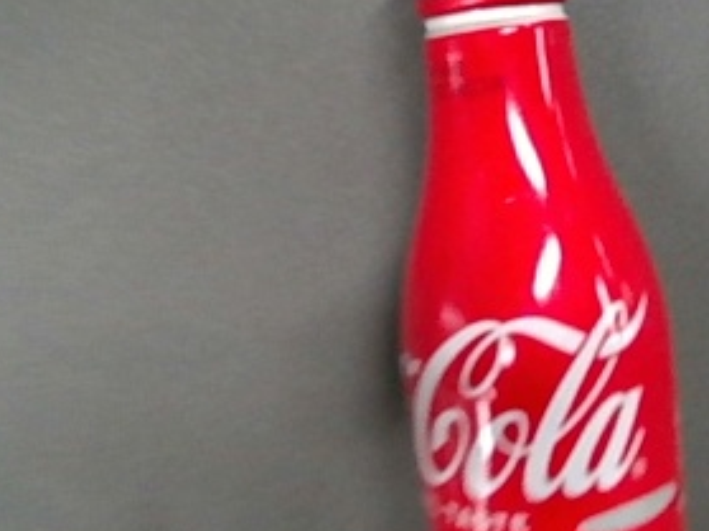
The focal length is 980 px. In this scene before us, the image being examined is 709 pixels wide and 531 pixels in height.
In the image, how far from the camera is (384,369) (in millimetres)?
217

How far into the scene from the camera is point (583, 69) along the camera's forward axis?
0.21 meters

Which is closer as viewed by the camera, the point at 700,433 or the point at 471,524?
the point at 471,524

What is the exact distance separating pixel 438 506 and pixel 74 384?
86 mm

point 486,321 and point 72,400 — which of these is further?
point 72,400

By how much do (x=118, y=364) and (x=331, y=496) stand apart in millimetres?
55

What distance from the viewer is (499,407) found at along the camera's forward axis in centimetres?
16.9

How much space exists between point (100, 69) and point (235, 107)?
0.095 ft

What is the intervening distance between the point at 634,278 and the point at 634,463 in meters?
0.03

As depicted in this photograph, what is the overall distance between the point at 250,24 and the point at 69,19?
37mm

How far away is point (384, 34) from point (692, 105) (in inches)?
2.71

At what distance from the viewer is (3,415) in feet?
0.72

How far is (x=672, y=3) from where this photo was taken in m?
0.20

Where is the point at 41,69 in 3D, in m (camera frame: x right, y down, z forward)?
(-0.065, -0.041, 0.208)

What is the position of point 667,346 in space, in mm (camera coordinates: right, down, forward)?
(59, 15, 180)

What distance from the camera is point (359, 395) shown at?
218mm

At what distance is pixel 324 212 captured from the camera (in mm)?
211

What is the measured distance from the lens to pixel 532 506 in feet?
0.56

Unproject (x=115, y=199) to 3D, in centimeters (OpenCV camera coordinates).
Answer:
(-5.0, -1.4, 21.2)

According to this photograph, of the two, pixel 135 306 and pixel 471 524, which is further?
pixel 135 306

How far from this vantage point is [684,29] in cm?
20.6
